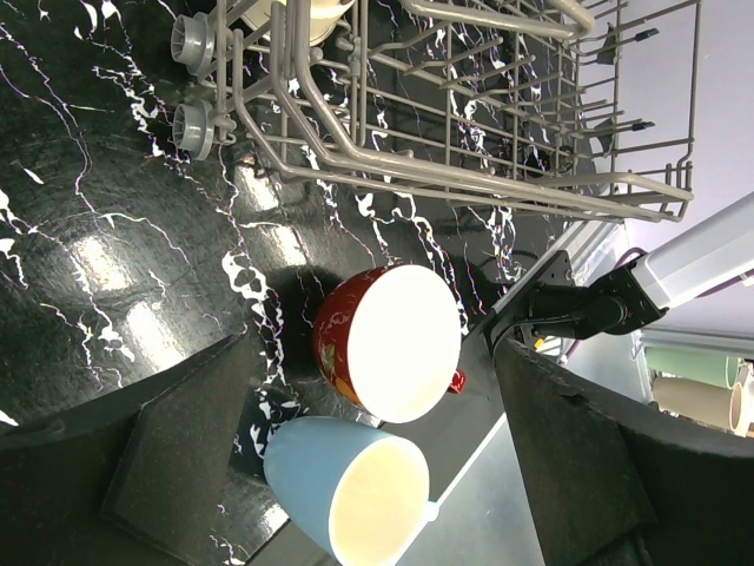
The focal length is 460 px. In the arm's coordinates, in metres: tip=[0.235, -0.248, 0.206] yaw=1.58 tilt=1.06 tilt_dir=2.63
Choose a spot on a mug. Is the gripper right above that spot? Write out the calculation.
Mug: pixel (389, 324)
Going straight down, the gripper lands at: (173, 313)
Error right in the picture ≈ 0.115 m
Error up in the picture ≈ -0.006 m
Picture right, in the arm's axes = (cos(yaw), sin(yaw)) = (cos(1.58), sin(1.58)) = (-0.009, 1.000)
Picture up, in the arm's axes = (-sin(yaw), cos(yaw)) = (-1.000, -0.009)
Move = error right * picture right + error up * picture up = 0.115 * (-0.009, 1.000) + (-0.006) * (-1.000, -0.009) = (0.005, 0.115) m
Goal = tip + move = (0.235, -0.248) + (0.005, 0.115) = (0.240, -0.133) m
Distance to move = sqrt(0.005^2 + 0.115^2) = 0.115 m
Lined up (within 0.02 m)? 0.115 >= 0.02, so no
